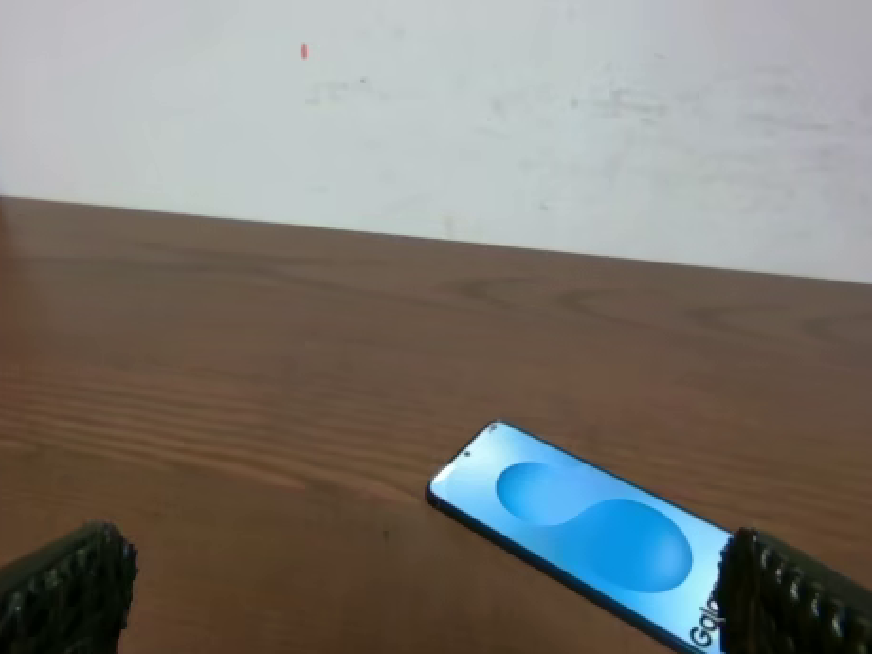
how far do I still have to push forward to be even with the phone
A) 16.2 centimetres
B) 29.6 centimetres
A) 16.2 centimetres
Looking at the image, does the phone sit to the right of the end effector?
A) No
B) Yes
B) Yes
